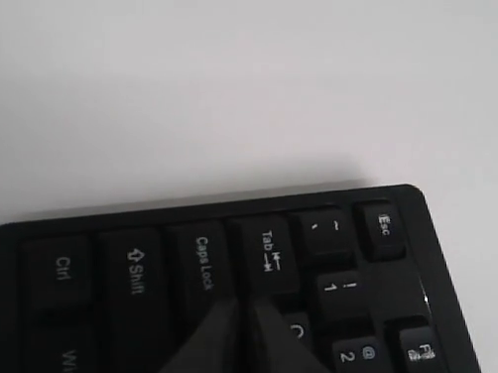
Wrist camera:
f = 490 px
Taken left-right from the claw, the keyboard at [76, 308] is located 4.3 cm left.
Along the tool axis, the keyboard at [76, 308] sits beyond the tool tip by 1.0 cm.
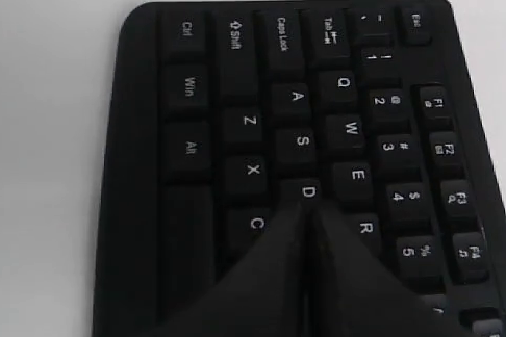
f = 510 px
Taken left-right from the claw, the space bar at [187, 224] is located 3.9 cm left.
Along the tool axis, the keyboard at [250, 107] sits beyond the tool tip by 7.9 cm.
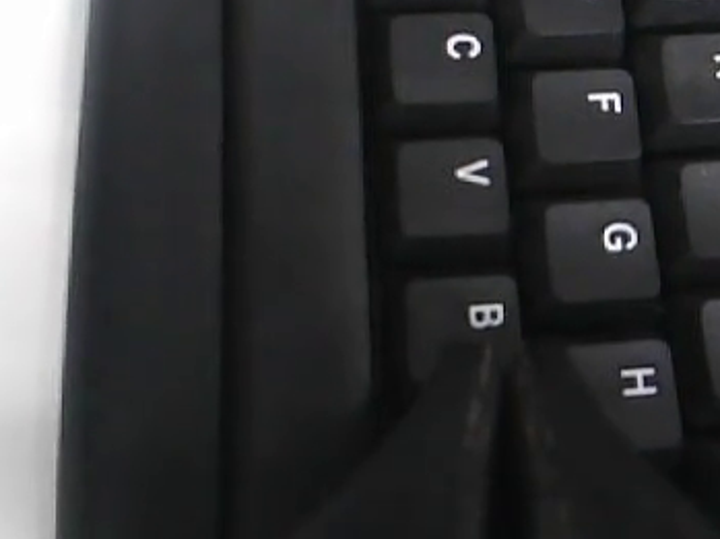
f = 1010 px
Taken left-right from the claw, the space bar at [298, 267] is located 2.6 cm left.
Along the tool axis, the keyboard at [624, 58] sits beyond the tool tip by 4.1 cm.
